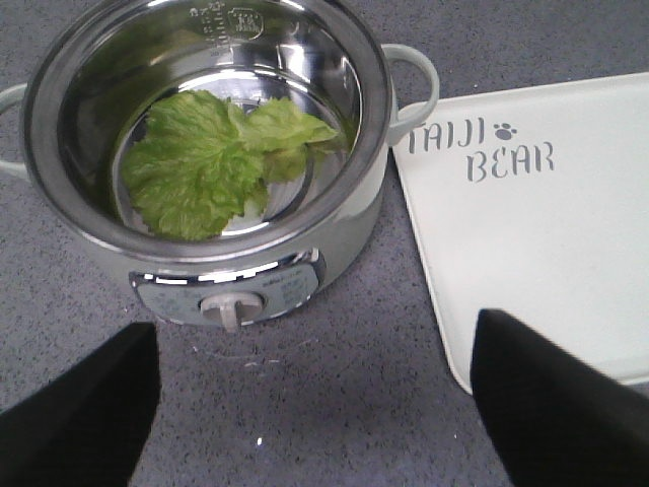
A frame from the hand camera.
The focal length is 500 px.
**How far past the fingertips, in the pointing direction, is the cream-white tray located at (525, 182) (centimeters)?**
Looks like 31.9 centimeters.

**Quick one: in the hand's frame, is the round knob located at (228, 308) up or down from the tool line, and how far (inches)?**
The up/down offset of the round knob located at (228, 308) from the tool axis, in the gripper frame, is 3.4 inches down.

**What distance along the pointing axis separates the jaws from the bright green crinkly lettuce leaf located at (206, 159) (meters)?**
Something like 0.272 meters.

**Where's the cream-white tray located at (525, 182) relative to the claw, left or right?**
Right!

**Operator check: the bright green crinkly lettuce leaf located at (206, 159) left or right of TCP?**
Looks like left.

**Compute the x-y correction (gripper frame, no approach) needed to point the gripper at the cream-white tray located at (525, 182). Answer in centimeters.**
Move the gripper 19.1 centimeters to the right and 5.7 centimeters down.

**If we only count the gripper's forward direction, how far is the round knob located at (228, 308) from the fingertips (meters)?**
Estimated 0.160 meters.

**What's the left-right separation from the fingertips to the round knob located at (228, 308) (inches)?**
Close to 1.9 inches to the left.

